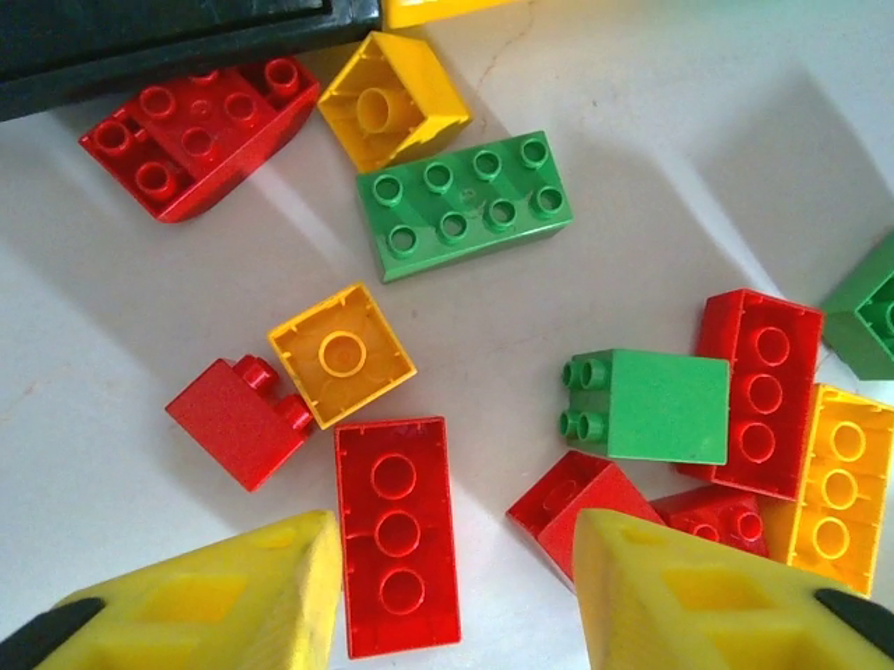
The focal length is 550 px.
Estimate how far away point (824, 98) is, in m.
0.220
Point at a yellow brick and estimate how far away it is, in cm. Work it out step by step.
Position in the image: (393, 108)
Edges: (337, 136), (441, 68)
Apparent span = sqrt((441 - 337)**2 + (136 - 68)**2) = 124 px
True span ~ 4.0 cm
Depth = focal length * true span / apparent span = 550 * 4.0 / 124 = 17.7 cm
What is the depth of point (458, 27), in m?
0.196
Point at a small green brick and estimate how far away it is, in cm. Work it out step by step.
Position in the image: (449, 208)
Edges: (371, 229), (560, 179)
Apparent span = sqrt((560 - 371)**2 + (229 - 179)**2) = 196 px
True span ~ 6.2 cm
Depth = focal length * true span / apparent span = 550 * 6.2 / 196 = 17.4 cm
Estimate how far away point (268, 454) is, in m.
0.142
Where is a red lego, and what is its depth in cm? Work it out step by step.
Position in the image: (182, 145)
Edges: (126, 189), (280, 58)
Apparent span = sqrt((280 - 126)**2 + (189 - 58)**2) = 202 px
True span ~ 5.8 cm
Depth = focal length * true span / apparent span = 550 * 5.8 / 202 = 15.8 cm
